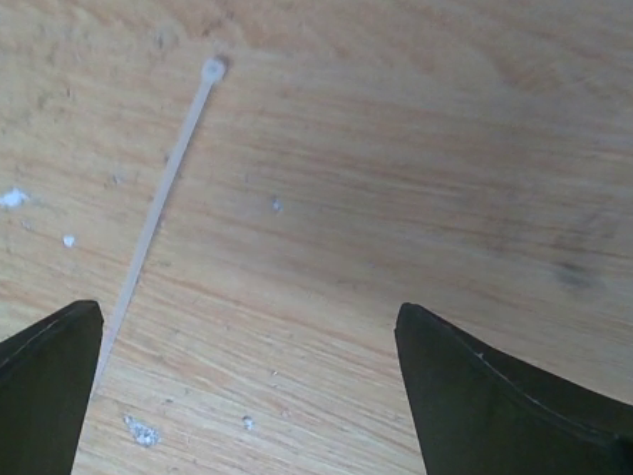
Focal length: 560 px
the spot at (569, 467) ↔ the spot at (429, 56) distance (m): 0.156
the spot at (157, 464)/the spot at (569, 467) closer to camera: spot at (569, 467)
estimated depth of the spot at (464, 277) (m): 0.195
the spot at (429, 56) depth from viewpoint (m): 0.199
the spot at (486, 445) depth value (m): 0.097
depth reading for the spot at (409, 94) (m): 0.200
